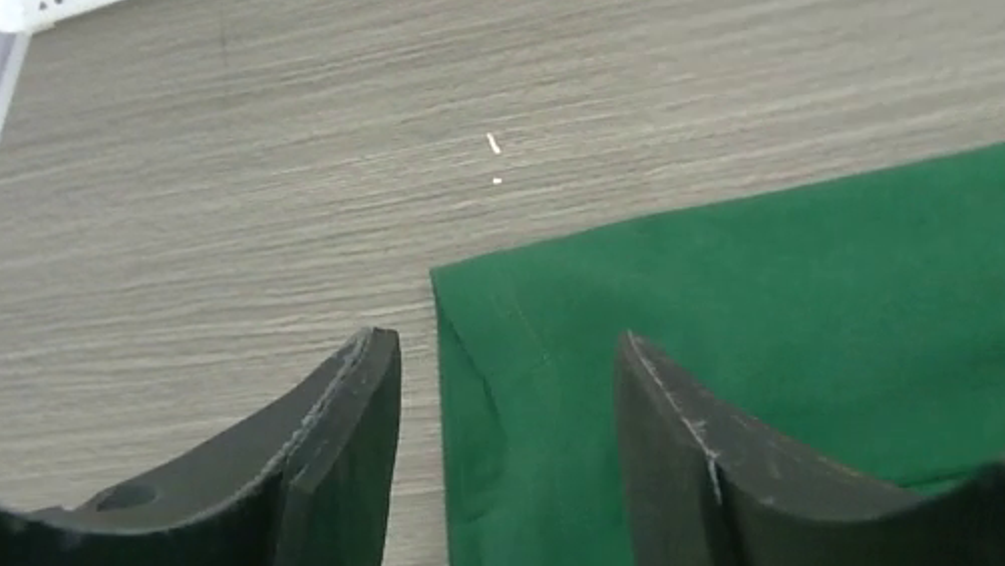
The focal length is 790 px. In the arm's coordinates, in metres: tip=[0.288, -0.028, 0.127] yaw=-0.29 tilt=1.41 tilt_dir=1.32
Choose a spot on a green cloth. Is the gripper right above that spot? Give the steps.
Green cloth: pixel (925, 320)
Going straight down, the gripper lands at: (585, 494)
Error right in the picture ~ 0.109 m
Error up in the picture ~ 0.046 m
Picture right, in the arm's axes = (cos(yaw), sin(yaw)) = (cos(-0.29), sin(-0.29)) = (0.958, -0.286)
Picture up, in the arm's axes = (-sin(yaw), cos(yaw)) = (0.286, 0.958)
Move = error right * picture right + error up * picture up = 0.109 * (0.958, -0.286) + 0.046 * (0.286, 0.958) = (0.118, 0.013) m
Target = tip + move = (0.288, -0.028) + (0.118, 0.013) = (0.406, -0.015) m
Length of the move = sqrt(0.118**2 + 0.013**2) = 0.119 m
Lined up (within 0.02 m)? 0.119 >= 0.02, so no
